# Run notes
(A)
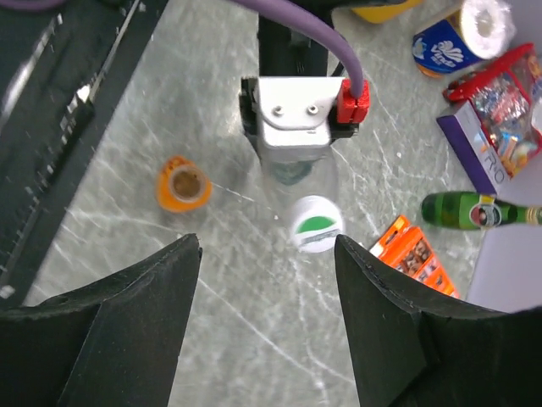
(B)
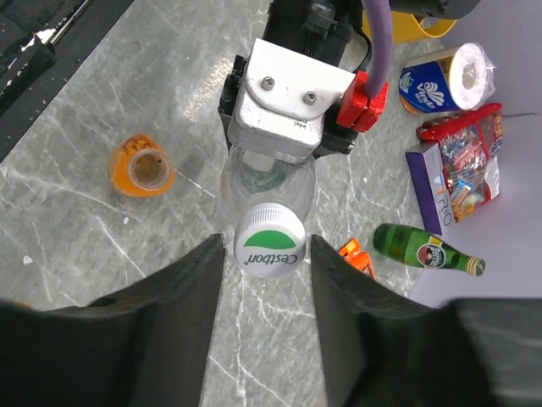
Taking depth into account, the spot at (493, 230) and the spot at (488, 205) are 64 mm apart.
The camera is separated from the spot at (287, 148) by 159 mm.
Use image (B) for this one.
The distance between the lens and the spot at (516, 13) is 572 mm.
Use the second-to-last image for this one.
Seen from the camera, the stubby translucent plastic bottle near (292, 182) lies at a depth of 232 mm.
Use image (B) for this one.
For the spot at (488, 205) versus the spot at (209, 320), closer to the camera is the spot at (209, 320).
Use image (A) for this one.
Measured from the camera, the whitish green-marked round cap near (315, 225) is 194 mm away.
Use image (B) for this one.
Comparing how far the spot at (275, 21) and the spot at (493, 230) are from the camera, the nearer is the spot at (275, 21).
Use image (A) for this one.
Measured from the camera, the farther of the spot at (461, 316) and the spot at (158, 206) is the spot at (158, 206).
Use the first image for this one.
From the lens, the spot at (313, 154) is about 205 mm away.
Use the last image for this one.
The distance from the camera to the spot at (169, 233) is 434 mm.
